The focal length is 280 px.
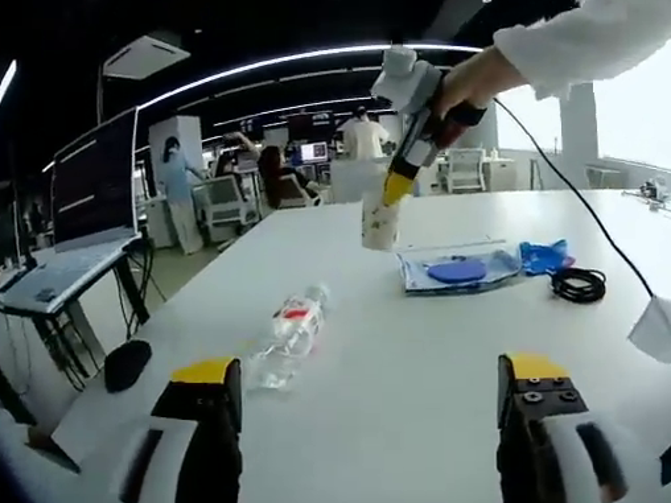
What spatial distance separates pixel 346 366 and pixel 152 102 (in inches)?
202.87

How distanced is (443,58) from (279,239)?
18.146 feet

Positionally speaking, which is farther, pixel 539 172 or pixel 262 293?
pixel 539 172

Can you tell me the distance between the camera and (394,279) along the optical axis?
1.606 feet

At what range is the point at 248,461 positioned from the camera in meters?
0.188

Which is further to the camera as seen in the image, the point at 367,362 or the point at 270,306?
the point at 270,306

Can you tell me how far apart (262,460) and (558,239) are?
72.2 centimetres

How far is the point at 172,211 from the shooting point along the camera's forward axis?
324.4cm

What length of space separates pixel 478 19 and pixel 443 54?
1.883 m

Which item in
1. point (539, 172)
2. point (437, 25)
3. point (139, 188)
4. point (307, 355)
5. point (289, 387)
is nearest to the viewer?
point (289, 387)

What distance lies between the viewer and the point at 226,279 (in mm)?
586

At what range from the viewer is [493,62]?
22.3 centimetres

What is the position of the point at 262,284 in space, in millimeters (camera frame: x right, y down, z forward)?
(-146, 66, 540)

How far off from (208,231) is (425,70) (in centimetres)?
376.7

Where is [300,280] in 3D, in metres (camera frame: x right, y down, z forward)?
(-0.068, 0.056, 0.537)

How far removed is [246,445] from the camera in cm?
20.6

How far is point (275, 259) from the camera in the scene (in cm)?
66.5

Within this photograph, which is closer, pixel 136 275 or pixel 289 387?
pixel 289 387

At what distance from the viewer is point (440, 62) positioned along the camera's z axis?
14.050 ft

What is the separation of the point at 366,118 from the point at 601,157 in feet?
8.404

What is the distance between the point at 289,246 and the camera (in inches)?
29.10

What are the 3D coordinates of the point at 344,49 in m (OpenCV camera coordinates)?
(0.034, -3.032, 3.414)

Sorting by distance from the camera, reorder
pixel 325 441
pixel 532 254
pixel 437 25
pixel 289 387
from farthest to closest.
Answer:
pixel 437 25 → pixel 532 254 → pixel 289 387 → pixel 325 441
